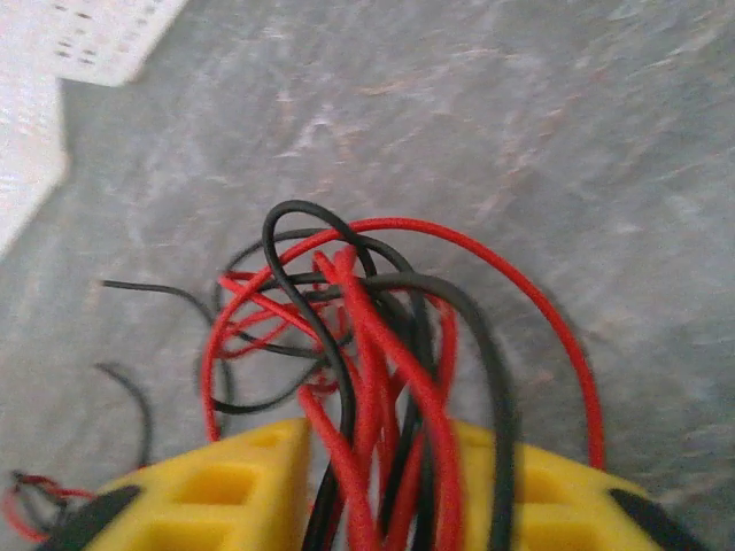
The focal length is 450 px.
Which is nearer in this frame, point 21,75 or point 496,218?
point 496,218

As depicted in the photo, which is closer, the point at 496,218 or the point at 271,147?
the point at 496,218

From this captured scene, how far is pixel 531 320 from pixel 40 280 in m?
0.385

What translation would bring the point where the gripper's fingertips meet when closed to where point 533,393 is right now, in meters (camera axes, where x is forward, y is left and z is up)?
(0.031, -0.045, 0.001)

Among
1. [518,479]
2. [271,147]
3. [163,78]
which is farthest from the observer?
[163,78]

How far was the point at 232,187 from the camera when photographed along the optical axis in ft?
0.731

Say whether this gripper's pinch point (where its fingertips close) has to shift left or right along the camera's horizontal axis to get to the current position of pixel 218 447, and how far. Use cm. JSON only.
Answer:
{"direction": "left", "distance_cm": 2.7}

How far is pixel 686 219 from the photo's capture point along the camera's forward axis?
0.110m

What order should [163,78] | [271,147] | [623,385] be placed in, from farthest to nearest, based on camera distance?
[163,78]
[271,147]
[623,385]

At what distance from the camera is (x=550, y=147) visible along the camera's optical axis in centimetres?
13.3

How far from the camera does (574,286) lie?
12.3 centimetres

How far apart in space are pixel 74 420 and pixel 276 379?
189 millimetres

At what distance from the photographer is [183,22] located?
0.283 metres

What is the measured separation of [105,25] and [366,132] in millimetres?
195

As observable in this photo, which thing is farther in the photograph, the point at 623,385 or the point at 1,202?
the point at 1,202

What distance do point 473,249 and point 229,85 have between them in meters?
0.175

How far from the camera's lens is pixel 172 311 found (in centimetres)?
23.7

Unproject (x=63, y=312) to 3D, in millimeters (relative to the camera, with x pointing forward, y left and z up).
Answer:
(321, 222, -30)

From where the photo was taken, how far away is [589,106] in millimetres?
128

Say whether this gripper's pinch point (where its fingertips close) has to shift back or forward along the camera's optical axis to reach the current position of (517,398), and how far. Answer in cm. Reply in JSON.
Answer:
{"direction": "forward", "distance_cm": 3.3}

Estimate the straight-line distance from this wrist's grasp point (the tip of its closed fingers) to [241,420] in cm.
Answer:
11.7

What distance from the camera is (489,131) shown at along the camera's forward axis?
0.476 feet

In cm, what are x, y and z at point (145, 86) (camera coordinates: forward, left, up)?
(29.9, 15.3, 12.5)

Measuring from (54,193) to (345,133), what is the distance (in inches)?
12.34

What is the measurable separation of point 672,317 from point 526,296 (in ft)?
0.118

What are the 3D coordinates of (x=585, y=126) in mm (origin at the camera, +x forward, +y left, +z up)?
(128, -61, 42)

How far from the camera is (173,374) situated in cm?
22.7
